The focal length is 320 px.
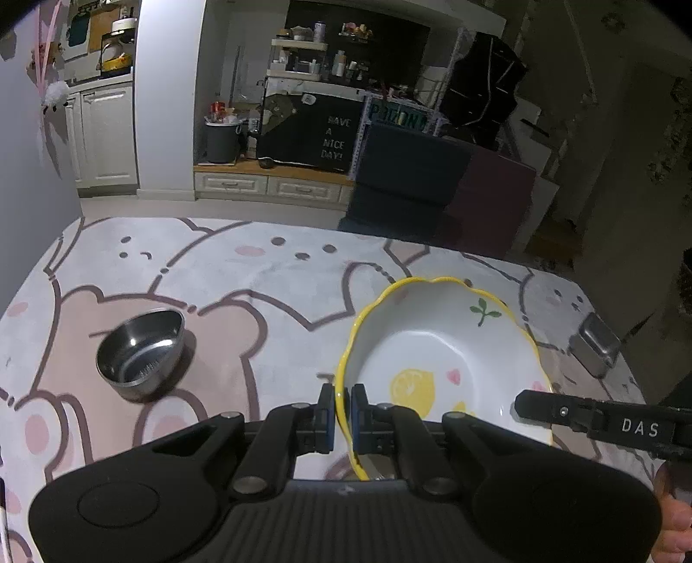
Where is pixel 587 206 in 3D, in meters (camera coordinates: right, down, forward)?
(2.377, -1.072, 2.353)

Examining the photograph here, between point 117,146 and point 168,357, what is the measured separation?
7.320ft

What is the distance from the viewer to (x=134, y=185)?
5.999 feet

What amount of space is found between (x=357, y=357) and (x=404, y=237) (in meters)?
1.144

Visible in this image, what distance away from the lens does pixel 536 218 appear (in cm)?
220.0

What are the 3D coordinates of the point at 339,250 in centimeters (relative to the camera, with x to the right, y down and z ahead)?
(-0.7, -11.4, 54.8)

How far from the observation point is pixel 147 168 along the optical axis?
5.676ft

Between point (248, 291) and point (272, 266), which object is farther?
point (272, 266)

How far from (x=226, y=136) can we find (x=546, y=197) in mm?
2358

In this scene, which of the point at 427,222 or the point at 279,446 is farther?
the point at 427,222

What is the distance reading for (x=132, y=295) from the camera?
1.268 ft

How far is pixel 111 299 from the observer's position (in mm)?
373

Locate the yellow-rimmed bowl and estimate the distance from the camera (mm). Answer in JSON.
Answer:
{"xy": [441, 347], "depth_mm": 204}

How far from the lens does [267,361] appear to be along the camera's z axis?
0.372m

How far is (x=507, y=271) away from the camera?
0.633 meters

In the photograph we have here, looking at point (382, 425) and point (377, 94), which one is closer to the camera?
point (382, 425)

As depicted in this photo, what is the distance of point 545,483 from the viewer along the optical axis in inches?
2.07

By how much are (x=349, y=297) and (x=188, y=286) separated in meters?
0.236
